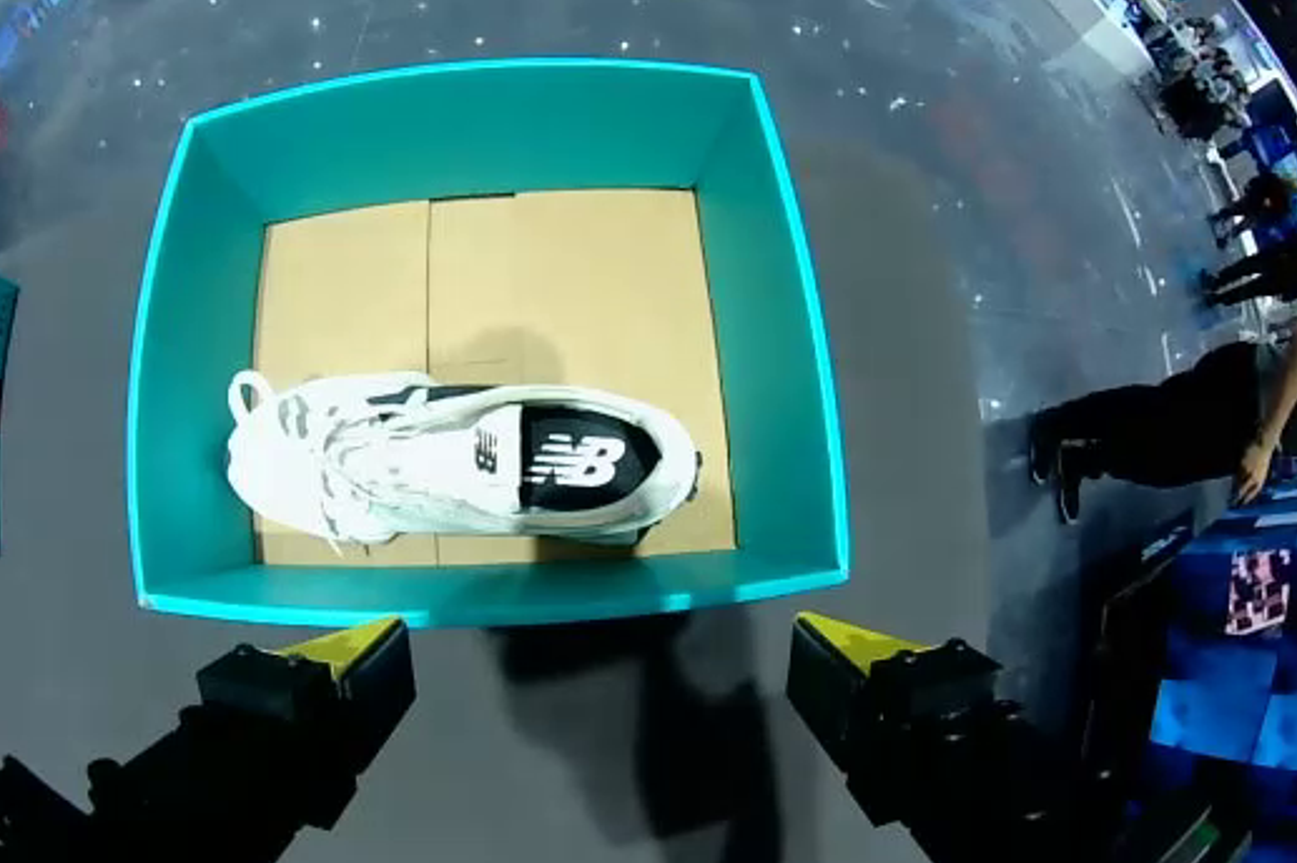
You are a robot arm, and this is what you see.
### If you stood in front of the camera, facing it, which way, left or right, would you turn your head to look straight at the shoe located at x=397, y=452?
Right

### If you ran np.flipud on the photo, which side would the shoe appear on, right or left?
Left

